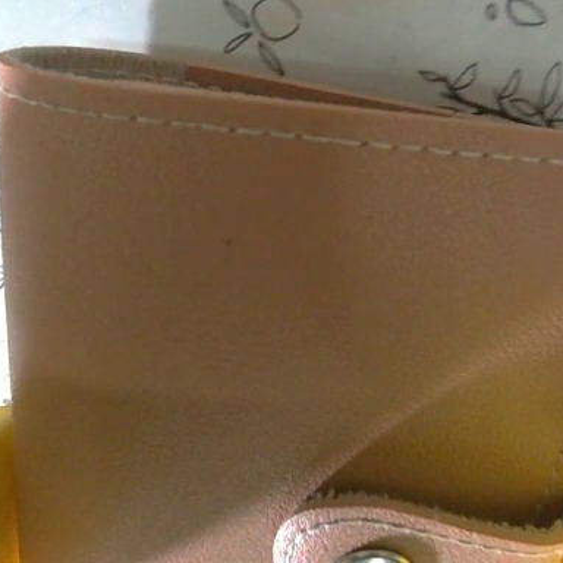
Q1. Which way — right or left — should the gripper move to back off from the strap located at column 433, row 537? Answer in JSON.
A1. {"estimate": "left"}

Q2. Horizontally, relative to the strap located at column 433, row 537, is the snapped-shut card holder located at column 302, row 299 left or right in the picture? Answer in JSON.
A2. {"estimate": "left"}

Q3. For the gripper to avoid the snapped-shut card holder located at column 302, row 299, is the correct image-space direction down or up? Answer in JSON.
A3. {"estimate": "down"}

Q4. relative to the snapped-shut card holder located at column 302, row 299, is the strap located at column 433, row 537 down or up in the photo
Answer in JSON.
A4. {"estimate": "down"}

